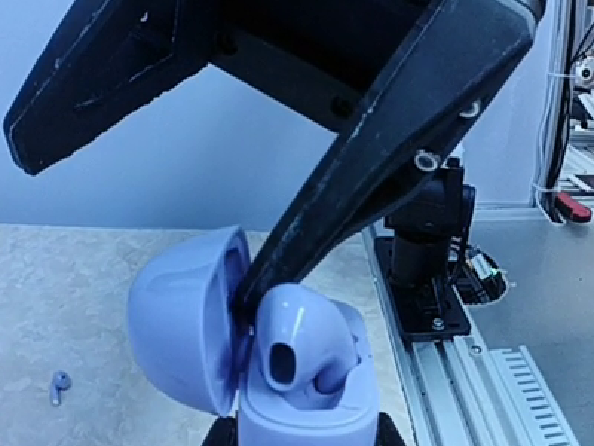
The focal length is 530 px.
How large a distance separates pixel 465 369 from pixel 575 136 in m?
0.88

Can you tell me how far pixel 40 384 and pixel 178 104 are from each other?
1.378ft

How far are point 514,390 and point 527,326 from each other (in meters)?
0.10

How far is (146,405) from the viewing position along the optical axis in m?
0.40

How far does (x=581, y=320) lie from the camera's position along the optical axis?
494 mm

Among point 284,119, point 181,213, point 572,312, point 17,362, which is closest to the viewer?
point 17,362

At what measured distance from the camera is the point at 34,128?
0.09 m

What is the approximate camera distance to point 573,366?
0.43 meters

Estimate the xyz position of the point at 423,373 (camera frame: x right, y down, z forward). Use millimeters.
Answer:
(110, 133, 438)

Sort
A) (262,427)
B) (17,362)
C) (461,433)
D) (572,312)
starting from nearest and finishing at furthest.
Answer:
(262,427) → (461,433) → (17,362) → (572,312)

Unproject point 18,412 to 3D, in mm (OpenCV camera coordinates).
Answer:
(-228, 161, 374)

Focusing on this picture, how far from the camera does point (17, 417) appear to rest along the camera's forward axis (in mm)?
370

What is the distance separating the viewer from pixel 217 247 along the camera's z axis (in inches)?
3.33

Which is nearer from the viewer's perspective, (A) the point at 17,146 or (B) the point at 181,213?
(A) the point at 17,146

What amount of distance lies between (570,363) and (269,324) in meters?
0.46

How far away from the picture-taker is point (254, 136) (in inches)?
27.99

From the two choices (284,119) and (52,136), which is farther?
(284,119)

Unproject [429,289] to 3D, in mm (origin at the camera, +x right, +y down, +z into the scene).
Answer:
(138, 70, 534)

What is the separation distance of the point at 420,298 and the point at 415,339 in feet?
0.19

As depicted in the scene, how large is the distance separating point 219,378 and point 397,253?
0.48 metres

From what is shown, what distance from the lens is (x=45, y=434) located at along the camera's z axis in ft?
1.17

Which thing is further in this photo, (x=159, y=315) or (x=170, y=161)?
(x=170, y=161)

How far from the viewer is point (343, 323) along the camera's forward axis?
0.08 m
